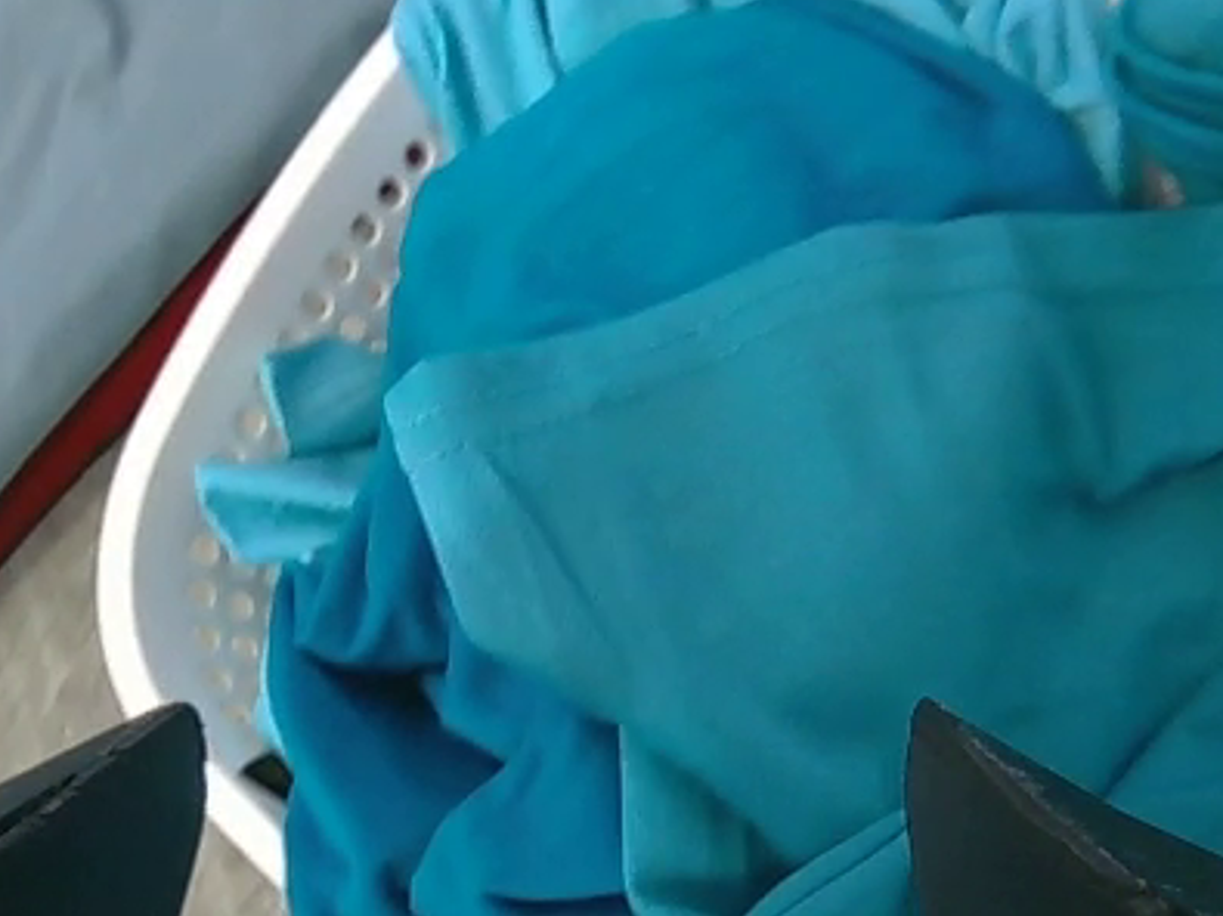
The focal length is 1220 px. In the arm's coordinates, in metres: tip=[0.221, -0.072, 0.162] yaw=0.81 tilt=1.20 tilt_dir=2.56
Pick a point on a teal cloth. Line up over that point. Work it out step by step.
Teal cloth: at (1175, 490)
Where the gripper would land: (706, 799)
Gap right in the image ≈ 0.078 m
Gap up in the image ≈ 0.069 m
Image right, in the arm's axes = (cos(yaw), sin(yaw)) = (cos(0.81), sin(0.81)) = (0.689, 0.724)
Image up, in the arm's axes = (-sin(yaw), cos(yaw)) = (-0.724, 0.689)
Move = gap right · image right + gap up · image up = 0.078 · (0.689, 0.724) + 0.069 · (-0.724, 0.689) = (0.004, 0.104) m
Target = tip + move = (0.221, -0.072) + (0.004, 0.104) = (0.225, 0.032) m
Length of the move = √(0.004² + 0.104²) = 0.104 m
Lined up before the move (within 0.02 m)? 0.104 ≥ 0.02, so no
